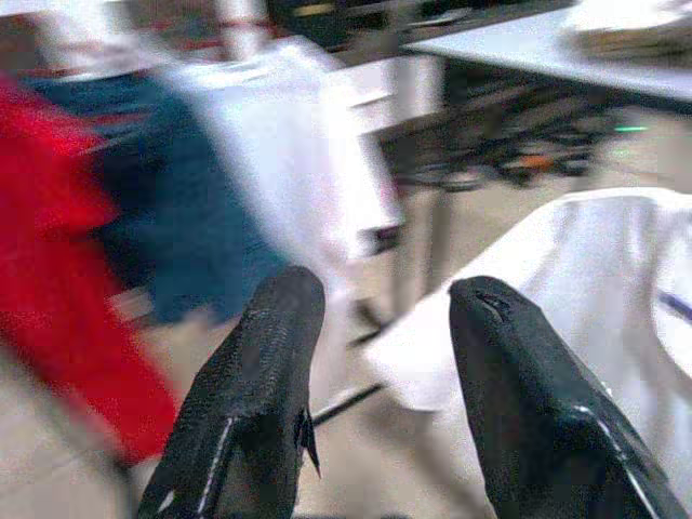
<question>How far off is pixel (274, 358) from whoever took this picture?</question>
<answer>6.6 cm</answer>
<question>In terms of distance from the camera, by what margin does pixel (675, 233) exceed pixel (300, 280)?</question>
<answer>29.3 cm</answer>
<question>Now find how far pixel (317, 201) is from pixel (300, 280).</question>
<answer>55.0 cm</answer>
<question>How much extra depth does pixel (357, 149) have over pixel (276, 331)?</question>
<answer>50.9 cm</answer>
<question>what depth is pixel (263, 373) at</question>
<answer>6.4 cm</answer>
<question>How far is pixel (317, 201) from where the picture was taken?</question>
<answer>62.4 cm</answer>
